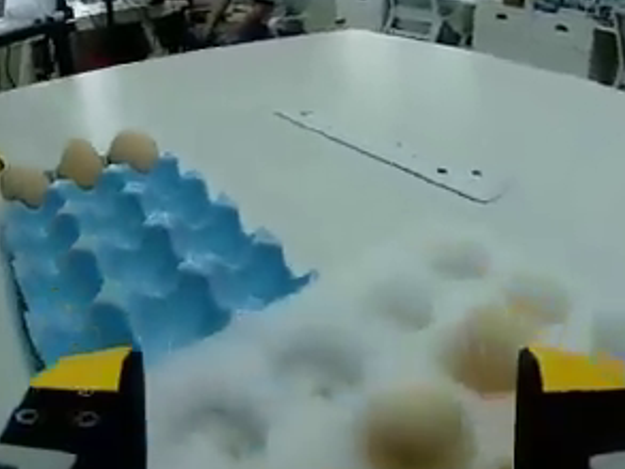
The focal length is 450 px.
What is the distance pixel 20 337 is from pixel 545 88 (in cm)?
77.2

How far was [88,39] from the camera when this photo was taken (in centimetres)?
185.5

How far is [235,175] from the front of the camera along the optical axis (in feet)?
1.282

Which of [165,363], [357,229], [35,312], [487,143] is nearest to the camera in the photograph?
[165,363]

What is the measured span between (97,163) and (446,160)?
0.314 m

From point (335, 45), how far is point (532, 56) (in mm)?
1867

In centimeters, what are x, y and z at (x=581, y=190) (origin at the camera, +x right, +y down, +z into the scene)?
(24.8, -3.1, 36.2)

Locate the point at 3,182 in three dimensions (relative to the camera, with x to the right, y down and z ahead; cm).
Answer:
(-23.0, -2.7, 27.6)

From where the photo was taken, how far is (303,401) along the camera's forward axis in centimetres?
16.3

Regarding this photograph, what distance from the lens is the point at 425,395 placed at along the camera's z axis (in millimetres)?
153

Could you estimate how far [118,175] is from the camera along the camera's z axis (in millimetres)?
310

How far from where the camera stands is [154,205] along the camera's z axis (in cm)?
28.8

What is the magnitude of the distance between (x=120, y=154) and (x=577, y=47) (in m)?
2.473

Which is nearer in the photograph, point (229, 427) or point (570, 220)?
point (229, 427)

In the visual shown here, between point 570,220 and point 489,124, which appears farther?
point 489,124

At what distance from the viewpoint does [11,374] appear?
0.194 meters

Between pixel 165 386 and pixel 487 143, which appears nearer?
pixel 165 386

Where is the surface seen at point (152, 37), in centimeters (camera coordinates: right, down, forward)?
(-85.5, -99.8, 207.8)

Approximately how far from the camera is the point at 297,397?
0.539 feet

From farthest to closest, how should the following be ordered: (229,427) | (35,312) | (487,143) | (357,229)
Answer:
(487,143)
(357,229)
(35,312)
(229,427)

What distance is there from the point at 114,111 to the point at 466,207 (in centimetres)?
46.2

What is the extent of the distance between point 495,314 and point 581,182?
0.913ft

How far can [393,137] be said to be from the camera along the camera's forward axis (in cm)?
46.9
